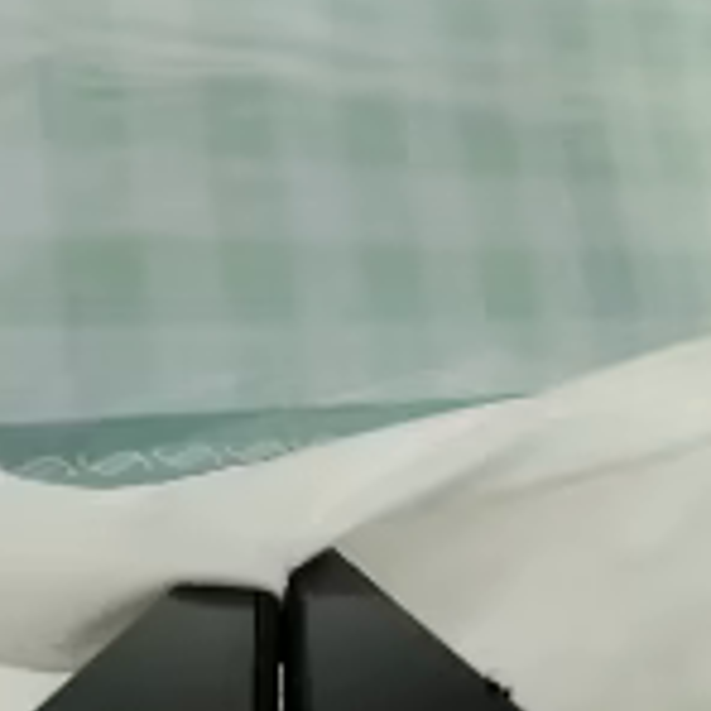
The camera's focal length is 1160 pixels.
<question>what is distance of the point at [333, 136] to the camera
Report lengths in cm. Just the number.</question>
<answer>57.7</answer>
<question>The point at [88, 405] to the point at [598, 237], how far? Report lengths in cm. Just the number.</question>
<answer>32.2</answer>
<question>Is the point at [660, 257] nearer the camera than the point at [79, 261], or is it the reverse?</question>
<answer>point at [79, 261]</answer>
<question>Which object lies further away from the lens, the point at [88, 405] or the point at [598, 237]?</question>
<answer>point at [598, 237]</answer>
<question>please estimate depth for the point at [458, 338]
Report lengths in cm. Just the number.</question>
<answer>59.3</answer>
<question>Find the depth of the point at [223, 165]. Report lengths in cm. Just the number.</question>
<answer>53.9</answer>
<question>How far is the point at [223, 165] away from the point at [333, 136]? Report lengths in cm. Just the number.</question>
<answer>6.7</answer>
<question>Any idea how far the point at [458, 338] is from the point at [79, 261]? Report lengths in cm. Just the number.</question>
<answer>20.2</answer>
